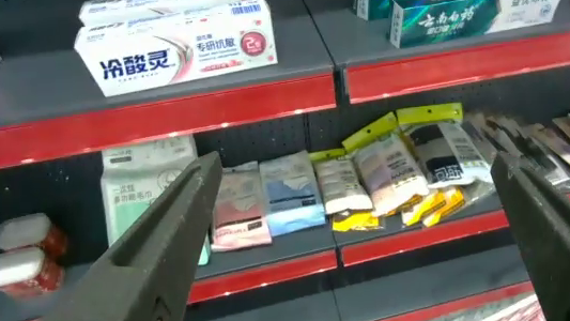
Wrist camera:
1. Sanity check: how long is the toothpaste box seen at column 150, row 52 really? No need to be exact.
7 inches
